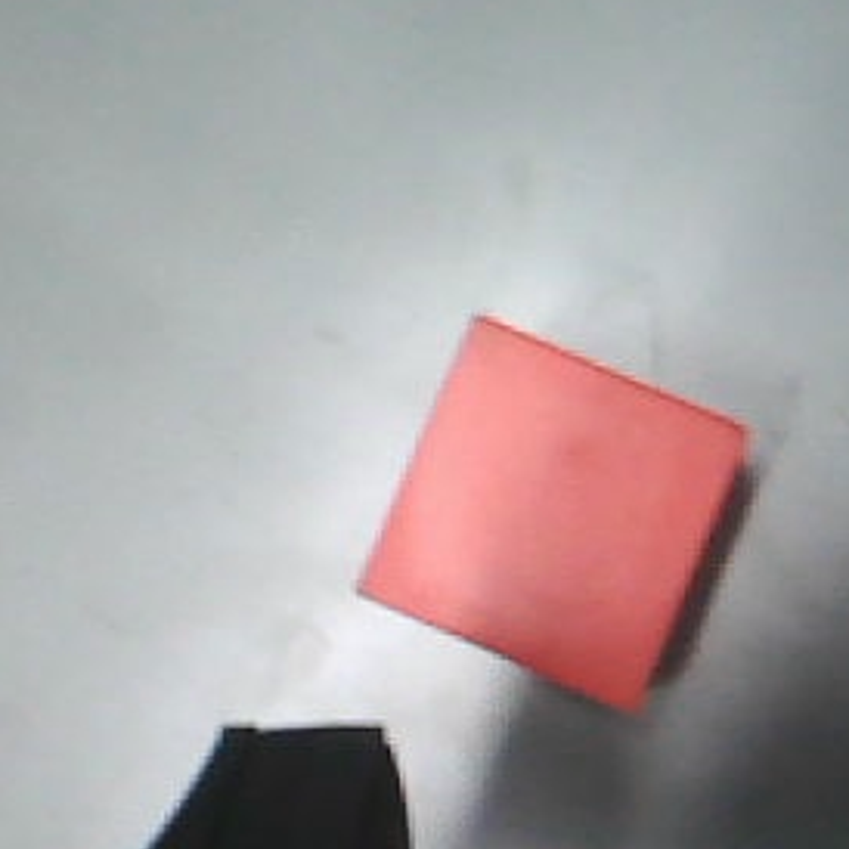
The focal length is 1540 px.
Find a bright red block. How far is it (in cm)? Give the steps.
Location: (562, 488)
Edges: (498, 648), (616, 371)
Size in the image = √((616 − 498)² + (648 − 371)²) = 301 px
True size ≈ 3.4 cm
Distance from the camera = focal length × true size ÷ size in the image = 1540 × 3.4 ÷ 301 = 17.4 cm
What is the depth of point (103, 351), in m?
0.214
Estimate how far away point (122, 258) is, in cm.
21.5
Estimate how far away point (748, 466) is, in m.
0.209
